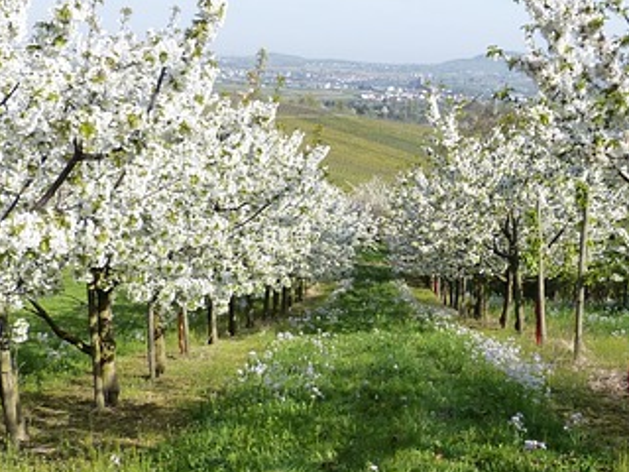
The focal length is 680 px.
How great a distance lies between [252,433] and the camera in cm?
995

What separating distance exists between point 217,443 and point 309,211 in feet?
33.6

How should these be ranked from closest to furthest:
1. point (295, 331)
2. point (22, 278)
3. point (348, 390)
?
point (22, 278), point (348, 390), point (295, 331)

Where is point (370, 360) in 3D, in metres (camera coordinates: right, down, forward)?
(1.23, 2.69, 14.57)

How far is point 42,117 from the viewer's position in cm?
760

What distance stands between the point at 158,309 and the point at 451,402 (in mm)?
8332

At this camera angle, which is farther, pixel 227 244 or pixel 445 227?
pixel 445 227

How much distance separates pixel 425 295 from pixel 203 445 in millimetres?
39382

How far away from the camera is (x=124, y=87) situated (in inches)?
307

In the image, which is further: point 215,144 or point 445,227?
point 445,227

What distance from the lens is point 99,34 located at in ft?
31.0

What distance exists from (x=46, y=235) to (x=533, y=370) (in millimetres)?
10432

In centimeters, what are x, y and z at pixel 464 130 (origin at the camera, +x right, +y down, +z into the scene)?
(603, -419, 2689)

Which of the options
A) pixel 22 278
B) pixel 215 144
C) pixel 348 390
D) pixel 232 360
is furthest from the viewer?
pixel 232 360

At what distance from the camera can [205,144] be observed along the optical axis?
588 inches

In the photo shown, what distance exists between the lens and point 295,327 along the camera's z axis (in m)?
25.2

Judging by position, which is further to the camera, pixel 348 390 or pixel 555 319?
pixel 555 319

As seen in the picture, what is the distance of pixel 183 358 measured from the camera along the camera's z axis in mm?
18490

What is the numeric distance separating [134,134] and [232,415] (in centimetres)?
504

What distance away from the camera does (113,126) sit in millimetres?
7449

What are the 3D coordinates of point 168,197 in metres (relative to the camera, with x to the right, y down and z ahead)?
(-2.52, -0.66, 12.44)

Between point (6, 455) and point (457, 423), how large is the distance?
6.38 meters

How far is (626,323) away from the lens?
22549 millimetres
